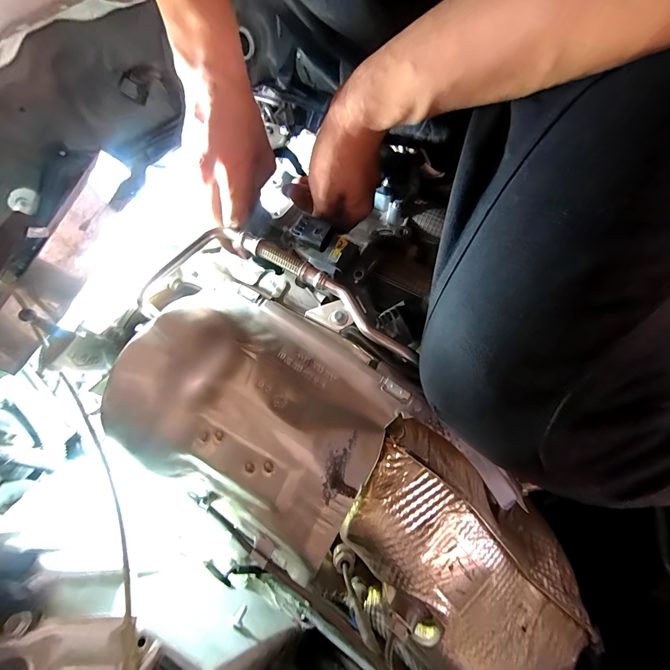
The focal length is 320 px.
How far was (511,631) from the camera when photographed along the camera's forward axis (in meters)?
0.239

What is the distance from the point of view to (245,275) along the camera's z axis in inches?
18.68

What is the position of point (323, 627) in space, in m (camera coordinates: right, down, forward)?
(-0.015, 0.376, 0.413)

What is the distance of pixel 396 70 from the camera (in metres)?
0.215

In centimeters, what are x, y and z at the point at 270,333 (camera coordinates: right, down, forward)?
(-5.2, -0.1, 26.2)

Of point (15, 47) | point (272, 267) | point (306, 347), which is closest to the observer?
point (306, 347)

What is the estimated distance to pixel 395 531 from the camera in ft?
0.708

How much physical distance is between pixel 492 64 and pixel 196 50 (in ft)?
0.734

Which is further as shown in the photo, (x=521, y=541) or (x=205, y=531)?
(x=205, y=531)

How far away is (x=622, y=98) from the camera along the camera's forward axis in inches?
6.65

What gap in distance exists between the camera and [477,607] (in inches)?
9.24

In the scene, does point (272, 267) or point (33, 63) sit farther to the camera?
point (33, 63)

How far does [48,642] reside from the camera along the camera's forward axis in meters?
0.203

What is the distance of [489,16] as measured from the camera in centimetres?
18.1

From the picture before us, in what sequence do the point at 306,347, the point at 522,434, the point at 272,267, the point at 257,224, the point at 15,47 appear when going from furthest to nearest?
the point at 15,47, the point at 272,267, the point at 257,224, the point at 306,347, the point at 522,434

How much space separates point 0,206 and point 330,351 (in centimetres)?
50.8

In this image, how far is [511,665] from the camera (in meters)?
0.232

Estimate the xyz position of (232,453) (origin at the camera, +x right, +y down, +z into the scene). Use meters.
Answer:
(-0.073, 0.084, 0.227)

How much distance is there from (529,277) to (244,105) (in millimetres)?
266

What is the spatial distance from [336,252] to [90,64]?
509mm

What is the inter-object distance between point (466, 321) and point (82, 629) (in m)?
0.328

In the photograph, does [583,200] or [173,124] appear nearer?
[583,200]

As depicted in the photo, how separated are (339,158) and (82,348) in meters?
0.263
